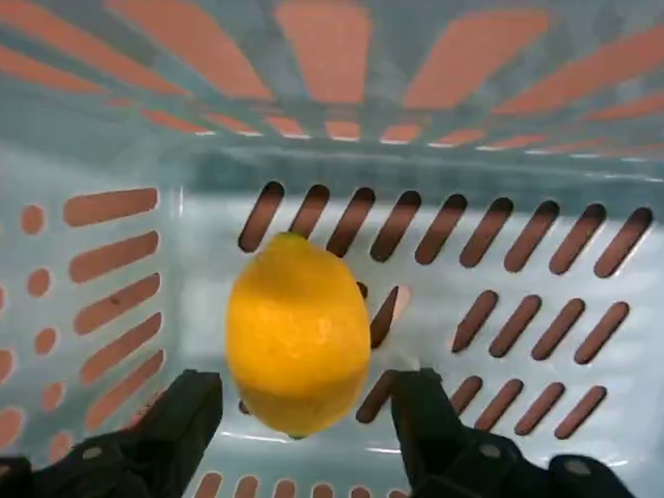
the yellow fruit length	8.1 cm
